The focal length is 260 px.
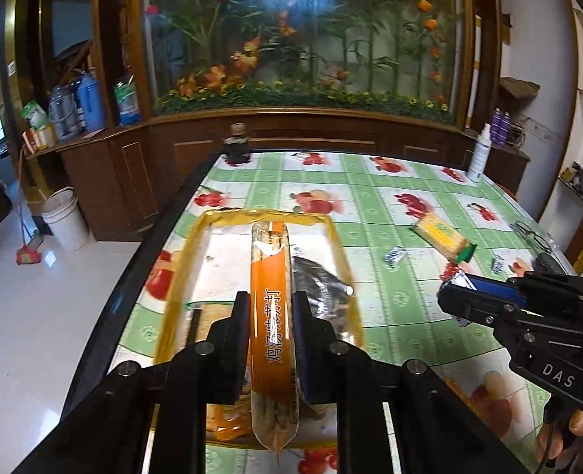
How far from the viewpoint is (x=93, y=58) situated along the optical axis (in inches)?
32.11

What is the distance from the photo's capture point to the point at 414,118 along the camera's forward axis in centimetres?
118.3

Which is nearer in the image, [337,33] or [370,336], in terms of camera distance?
[370,336]

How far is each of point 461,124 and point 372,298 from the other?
1457mm

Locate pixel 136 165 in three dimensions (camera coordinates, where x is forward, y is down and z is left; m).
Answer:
(1.207, -0.398, 0.858)

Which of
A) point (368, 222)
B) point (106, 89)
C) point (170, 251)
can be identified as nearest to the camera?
point (170, 251)

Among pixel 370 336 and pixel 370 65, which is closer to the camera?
pixel 370 336

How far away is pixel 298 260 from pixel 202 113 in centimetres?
115.8

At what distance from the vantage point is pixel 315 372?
73 mm

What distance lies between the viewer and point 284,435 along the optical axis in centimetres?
9.2

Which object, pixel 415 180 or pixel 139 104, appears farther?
pixel 139 104

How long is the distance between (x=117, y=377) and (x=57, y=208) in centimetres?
190.3

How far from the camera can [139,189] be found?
1293 millimetres

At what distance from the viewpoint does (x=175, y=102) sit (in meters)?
1.125

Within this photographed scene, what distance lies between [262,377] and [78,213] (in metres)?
1.868

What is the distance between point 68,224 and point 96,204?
11.75 inches

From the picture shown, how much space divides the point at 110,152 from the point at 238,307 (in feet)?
4.627

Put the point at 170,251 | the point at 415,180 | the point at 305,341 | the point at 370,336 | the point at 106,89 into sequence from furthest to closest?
the point at 106,89, the point at 415,180, the point at 170,251, the point at 370,336, the point at 305,341

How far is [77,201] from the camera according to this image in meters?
1.266

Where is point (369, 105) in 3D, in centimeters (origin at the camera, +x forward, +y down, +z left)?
(117.4, -67.9, -42.1)

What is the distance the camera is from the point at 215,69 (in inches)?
40.54

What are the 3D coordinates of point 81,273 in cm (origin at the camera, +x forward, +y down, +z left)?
(120.6, 23.7, 131.0)

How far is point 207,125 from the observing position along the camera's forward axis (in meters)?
1.167
